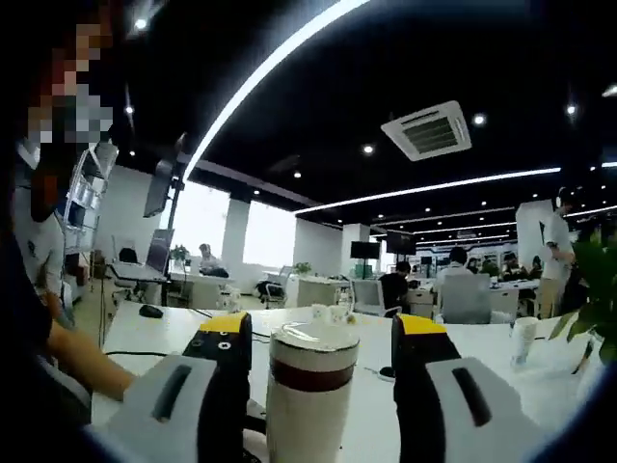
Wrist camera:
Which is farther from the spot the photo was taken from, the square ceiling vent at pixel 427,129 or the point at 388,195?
The point at 388,195
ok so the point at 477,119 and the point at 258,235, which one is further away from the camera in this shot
The point at 258,235
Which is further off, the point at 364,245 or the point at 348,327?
The point at 364,245
